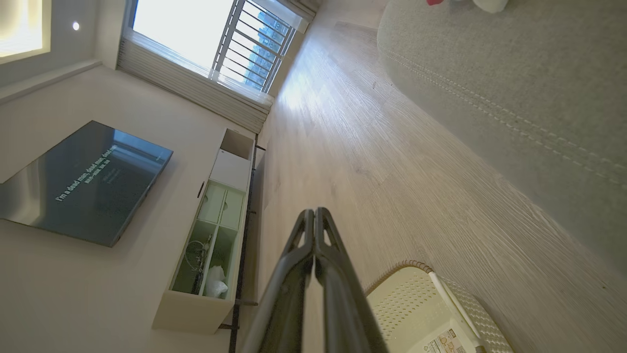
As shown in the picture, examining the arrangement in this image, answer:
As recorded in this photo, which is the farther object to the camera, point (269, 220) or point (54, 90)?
point (54, 90)

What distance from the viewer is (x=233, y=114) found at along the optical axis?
356.6cm

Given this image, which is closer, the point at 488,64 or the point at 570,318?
the point at 488,64

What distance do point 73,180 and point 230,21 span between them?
2.601 m

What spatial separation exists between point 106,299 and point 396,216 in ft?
5.169

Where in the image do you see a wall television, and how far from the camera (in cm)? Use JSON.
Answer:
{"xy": [83, 181], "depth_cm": 162.3}

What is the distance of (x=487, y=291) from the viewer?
0.437 meters

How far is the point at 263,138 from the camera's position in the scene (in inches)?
126.63

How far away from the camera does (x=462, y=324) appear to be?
323 mm

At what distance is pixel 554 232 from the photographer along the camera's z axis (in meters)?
0.380

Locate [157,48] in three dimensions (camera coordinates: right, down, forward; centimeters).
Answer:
(-200.2, -164.9, 308.7)

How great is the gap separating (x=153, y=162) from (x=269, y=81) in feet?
6.856

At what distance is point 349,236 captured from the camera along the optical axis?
86.9cm

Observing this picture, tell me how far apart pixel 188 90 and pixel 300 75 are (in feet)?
5.686

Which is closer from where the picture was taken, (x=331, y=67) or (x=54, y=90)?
(x=331, y=67)

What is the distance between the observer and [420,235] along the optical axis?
0.609 meters

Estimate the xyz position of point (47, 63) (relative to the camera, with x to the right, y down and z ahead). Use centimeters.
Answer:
(-275.7, -117.2, 238.4)

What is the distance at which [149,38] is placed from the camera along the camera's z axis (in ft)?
10.193
